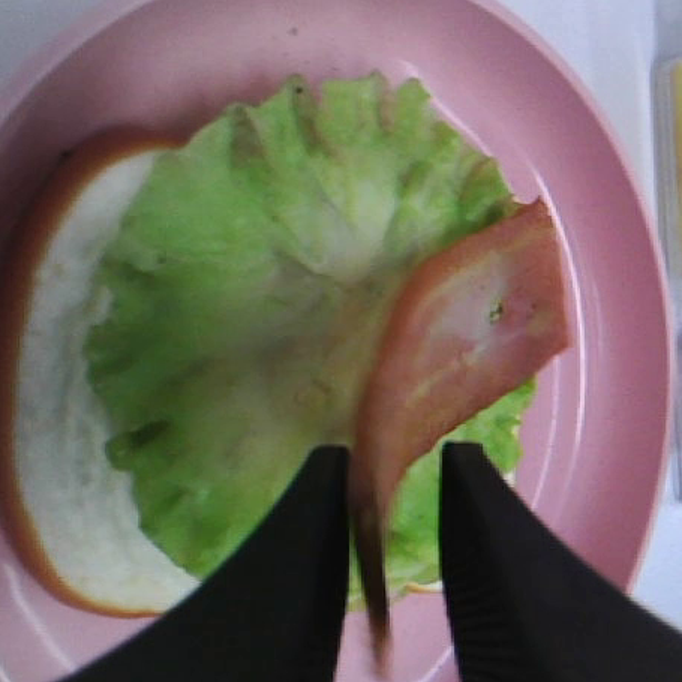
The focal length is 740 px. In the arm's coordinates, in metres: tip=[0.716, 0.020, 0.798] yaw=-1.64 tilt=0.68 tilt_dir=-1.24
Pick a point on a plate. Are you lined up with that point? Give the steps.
Plate: at (182, 44)
Going straight down, the gripper lands at: (281, 442)
Error right in the picture ≈ -0.012 m
Error up in the picture ≈ 0.077 m
Picture right, in the arm's axes = (cos(yaw), sin(yaw)) = (cos(-1.64), sin(-1.64)) = (-0.069, -0.998)
Picture up, in the arm's axes = (-sin(yaw), cos(yaw)) = (0.998, -0.069)
Move = error right × picture right + error up × picture up = -0.012 × (-0.069, -0.998) + 0.077 × (0.998, -0.069) = (0.078, 0.007) m
Target = tip + move = (0.716, 0.020) + (0.078, 0.007) = (0.794, 0.027) m
Length of the move = √(0.078² + 0.007²) = 0.078 m
Lined up (within 0.02 m)? 0.078 ≥ 0.02, so no
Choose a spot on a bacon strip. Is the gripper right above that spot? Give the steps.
Bacon strip: at (478, 320)
Going straight down, the gripper lands at: (281, 442)
Error right in the picture ≈ 0.053 m
Error up in the picture ≈ 0.021 m
Picture right, in the arm's axes = (cos(yaw), sin(yaw)) = (cos(-1.64), sin(-1.64)) = (-0.069, -0.998)
Picture up, in the arm's axes = (-sin(yaw), cos(yaw)) = (0.998, -0.069)
Move = error right × picture right + error up × picture up = 0.053 × (-0.069, -0.998) + 0.021 × (0.998, -0.069) = (0.017, -0.054) m
Target = tip + move = (0.716, 0.020) + (0.017, -0.054) = (0.733, -0.034) m
Length of the move = √(0.017² + (-0.054)²) = 0.057 m
Lined up (within 0.02 m)? 0.057 ≥ 0.02, so no
